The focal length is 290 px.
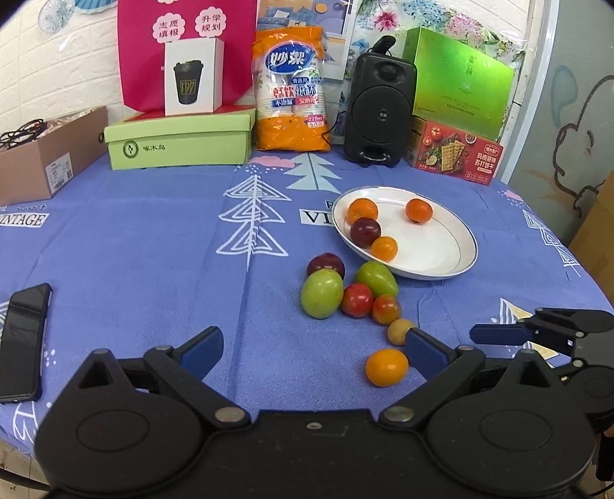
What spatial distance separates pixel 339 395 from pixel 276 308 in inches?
3.84

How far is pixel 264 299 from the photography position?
0.26 m

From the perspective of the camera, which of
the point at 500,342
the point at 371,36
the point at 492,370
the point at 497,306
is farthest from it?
the point at 371,36

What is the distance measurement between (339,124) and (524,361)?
623 millimetres

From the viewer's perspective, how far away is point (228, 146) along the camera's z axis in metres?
0.44

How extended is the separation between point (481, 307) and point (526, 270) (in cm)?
16.8

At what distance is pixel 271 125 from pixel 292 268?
328mm

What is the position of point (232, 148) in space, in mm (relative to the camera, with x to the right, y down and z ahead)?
(-140, -195, 444)

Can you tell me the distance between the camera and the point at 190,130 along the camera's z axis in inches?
16.15

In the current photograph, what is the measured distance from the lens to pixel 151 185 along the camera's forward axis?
1.274ft

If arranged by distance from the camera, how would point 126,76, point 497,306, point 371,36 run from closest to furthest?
point 497,306
point 126,76
point 371,36

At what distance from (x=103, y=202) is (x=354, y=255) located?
0.38m

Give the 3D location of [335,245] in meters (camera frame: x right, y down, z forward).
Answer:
(0.024, -0.021, 0.337)

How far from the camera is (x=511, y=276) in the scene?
0.34m

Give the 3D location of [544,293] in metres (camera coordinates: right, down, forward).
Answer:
(0.345, 0.045, 0.324)

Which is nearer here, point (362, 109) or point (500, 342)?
point (500, 342)

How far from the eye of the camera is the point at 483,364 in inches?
3.17

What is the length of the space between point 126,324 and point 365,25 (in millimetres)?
660

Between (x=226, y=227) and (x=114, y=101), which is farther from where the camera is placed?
(x=114, y=101)

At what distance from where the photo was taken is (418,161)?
53.7 cm

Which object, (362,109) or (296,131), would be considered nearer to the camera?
(362,109)

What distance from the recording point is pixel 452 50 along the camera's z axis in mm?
424

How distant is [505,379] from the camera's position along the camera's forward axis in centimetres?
6.3
